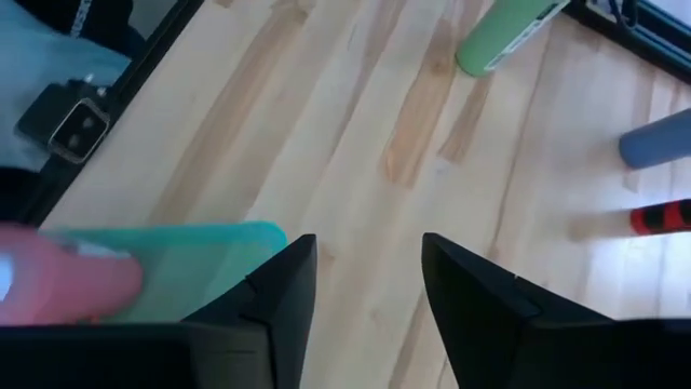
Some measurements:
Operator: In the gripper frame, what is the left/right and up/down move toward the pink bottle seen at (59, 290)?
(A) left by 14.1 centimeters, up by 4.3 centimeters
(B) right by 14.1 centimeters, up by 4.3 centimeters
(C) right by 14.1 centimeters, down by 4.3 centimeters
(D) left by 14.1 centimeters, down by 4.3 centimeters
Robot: D
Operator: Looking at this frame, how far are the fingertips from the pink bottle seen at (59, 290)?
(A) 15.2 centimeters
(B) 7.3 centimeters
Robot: A
